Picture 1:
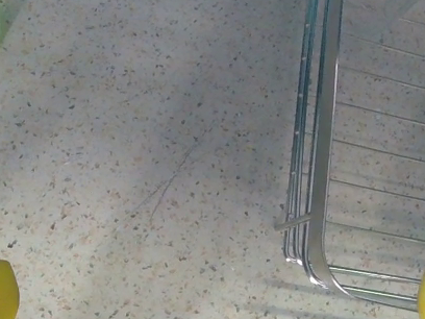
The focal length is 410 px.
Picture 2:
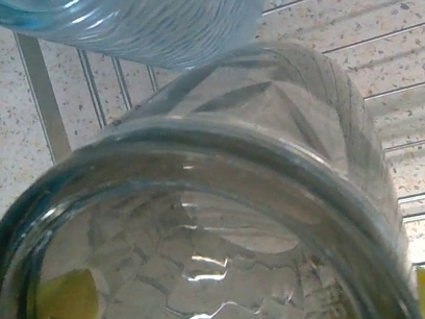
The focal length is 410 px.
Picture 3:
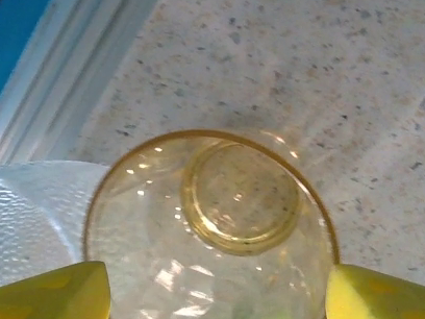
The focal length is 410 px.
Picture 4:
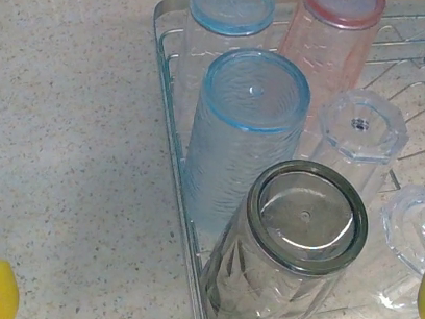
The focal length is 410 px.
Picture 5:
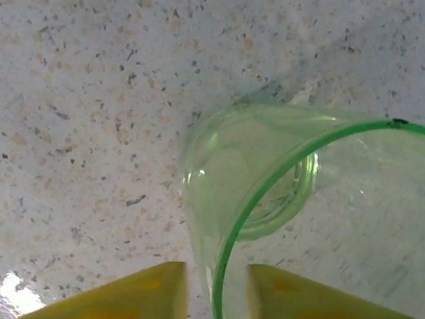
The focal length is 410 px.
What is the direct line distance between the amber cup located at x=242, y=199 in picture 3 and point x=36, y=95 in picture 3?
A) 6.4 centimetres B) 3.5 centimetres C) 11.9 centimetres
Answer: C
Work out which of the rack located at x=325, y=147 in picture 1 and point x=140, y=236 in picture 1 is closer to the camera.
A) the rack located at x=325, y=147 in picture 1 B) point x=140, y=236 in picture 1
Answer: A
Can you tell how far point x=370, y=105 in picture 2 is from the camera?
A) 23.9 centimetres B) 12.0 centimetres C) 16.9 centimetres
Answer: A
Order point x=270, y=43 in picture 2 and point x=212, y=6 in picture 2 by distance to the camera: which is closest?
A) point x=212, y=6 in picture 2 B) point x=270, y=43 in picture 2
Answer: A
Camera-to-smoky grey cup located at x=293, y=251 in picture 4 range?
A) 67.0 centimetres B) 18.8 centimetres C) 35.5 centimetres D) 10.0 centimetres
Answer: B
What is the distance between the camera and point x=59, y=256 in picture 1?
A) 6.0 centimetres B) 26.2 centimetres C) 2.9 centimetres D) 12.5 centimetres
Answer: B
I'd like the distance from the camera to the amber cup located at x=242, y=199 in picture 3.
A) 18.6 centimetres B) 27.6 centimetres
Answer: A
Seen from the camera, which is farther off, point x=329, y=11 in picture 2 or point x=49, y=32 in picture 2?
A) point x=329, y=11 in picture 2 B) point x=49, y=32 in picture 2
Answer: A
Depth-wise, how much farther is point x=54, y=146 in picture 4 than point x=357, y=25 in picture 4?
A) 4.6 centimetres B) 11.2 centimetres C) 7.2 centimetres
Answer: B
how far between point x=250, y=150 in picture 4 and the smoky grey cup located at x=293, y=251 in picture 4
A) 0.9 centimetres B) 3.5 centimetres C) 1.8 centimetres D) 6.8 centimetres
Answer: D
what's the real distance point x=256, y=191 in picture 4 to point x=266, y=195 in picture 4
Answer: 0.6 centimetres
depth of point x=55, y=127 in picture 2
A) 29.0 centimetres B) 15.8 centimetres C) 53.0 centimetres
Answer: A
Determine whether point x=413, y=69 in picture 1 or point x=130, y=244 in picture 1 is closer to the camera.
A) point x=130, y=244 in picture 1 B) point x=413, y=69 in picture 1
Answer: A
